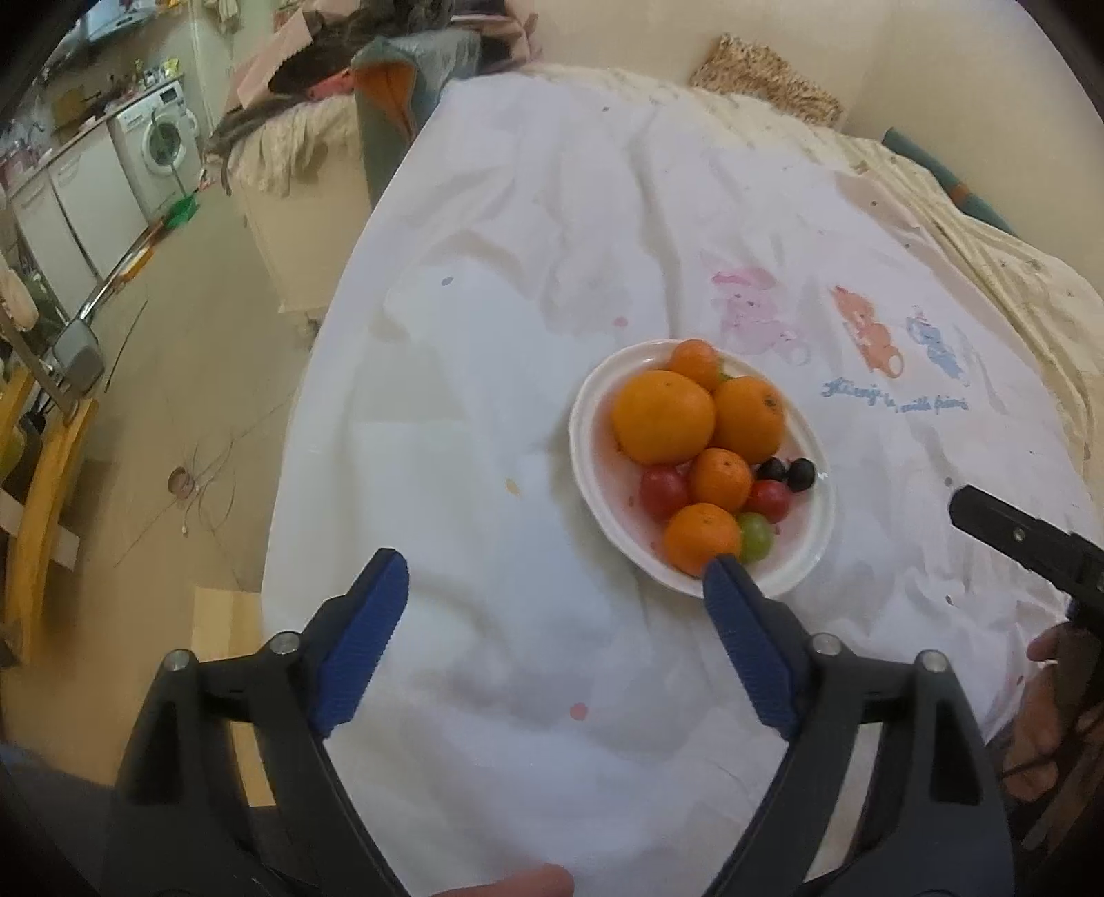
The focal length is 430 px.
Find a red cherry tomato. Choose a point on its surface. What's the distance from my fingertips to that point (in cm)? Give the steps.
Where the fingertips would meet: pixel (553, 553), depth ≈ 13.1 cm
Red cherry tomato: pixel (664, 493), depth ≈ 24.5 cm
Ahead = object depth − fingertip depth = 24.5 − 13.1 = 11.4 cm
Right of the fingertips ≈ 6.6 cm
Down from the fingertips ≈ -0.5 cm
Total distance = √(ahead² + right² + down²) = √(11.4² + 6.6² + (-0.5)²) = 13.2 cm
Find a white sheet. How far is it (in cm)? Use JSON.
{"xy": [550, 228], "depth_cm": 37.6}
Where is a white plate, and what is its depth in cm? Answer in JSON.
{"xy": [607, 477], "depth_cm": 26.1}
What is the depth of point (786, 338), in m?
0.361
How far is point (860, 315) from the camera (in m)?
0.399
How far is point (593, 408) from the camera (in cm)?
27.2
